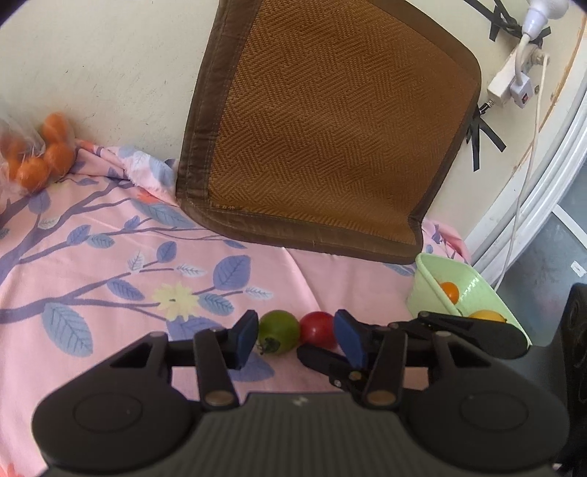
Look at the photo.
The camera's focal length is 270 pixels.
Ranking point (x=504, y=134) and point (x=518, y=187) by depth, the farther comes out as point (x=518, y=187).
Point (x=142, y=188) and point (x=374, y=386) differ in depth, and the closer of them is point (x=374, y=386).
distance from point (x=374, y=386) to point (x=251, y=110) is roughly 28.3 cm
